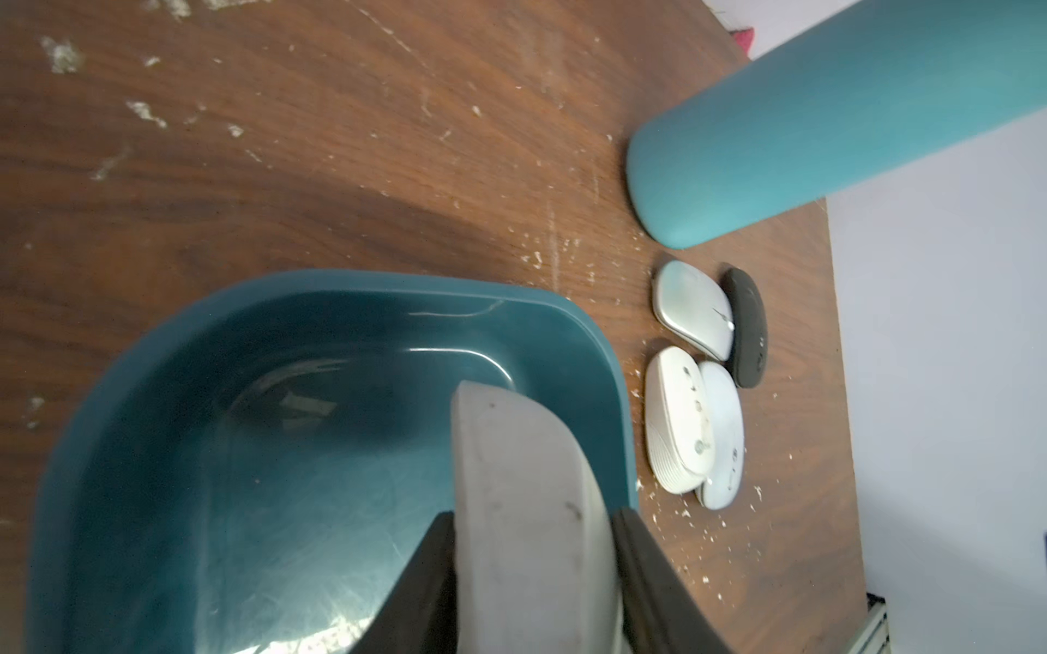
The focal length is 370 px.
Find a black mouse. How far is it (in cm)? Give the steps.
Position in the image: (747, 362)
Endpoints: (741, 270), (749, 388)
Size in pixels = √((749 - 741)² + (388 - 270)²) = 118 px
Actual size ≈ 10.6 cm
Distance = focal length · actual size / size in pixels = 370 · 10.6 / 118 = 33.2 cm
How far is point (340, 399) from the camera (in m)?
0.145
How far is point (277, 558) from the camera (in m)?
0.128
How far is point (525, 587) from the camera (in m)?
0.061
